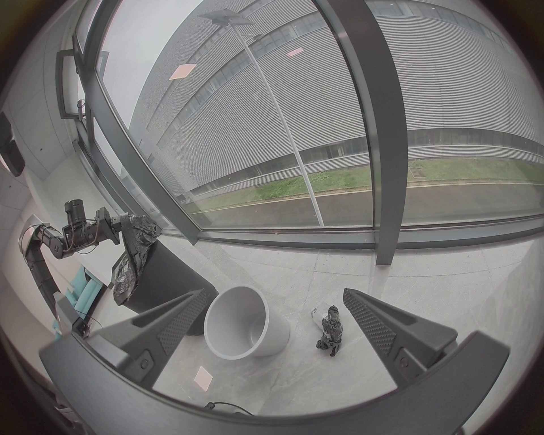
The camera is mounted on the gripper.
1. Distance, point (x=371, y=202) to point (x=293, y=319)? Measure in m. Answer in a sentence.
The actual distance between point (x=371, y=202) and point (x=293, y=319) is close to 0.550 m.
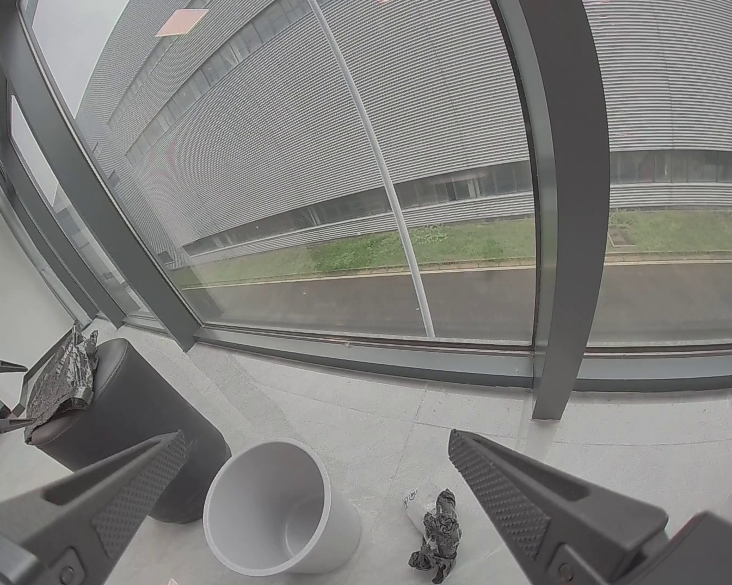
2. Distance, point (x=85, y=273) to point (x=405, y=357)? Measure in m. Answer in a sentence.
The actual distance between point (x=85, y=273) and point (x=405, y=357) is close to 2.723 m.
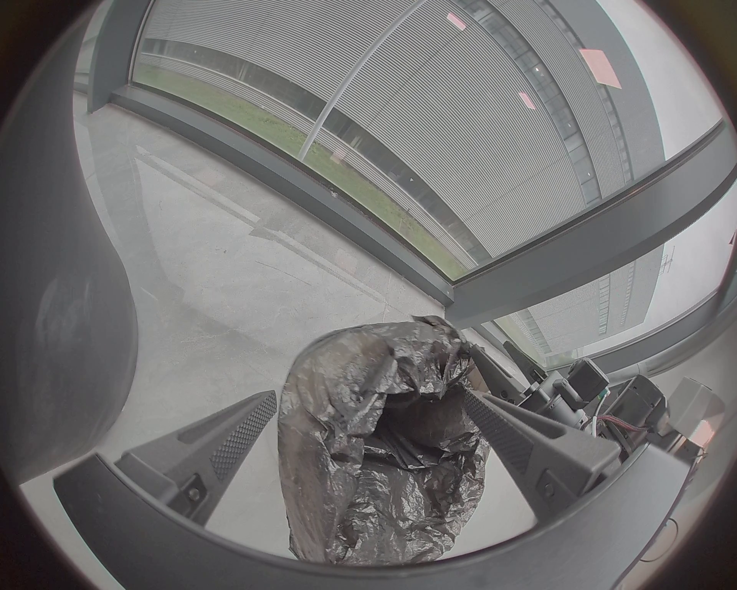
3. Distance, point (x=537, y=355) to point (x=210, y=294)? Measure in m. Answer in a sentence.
The actual distance between point (x=537, y=355) and point (x=210, y=294) is close to 1.644 m.
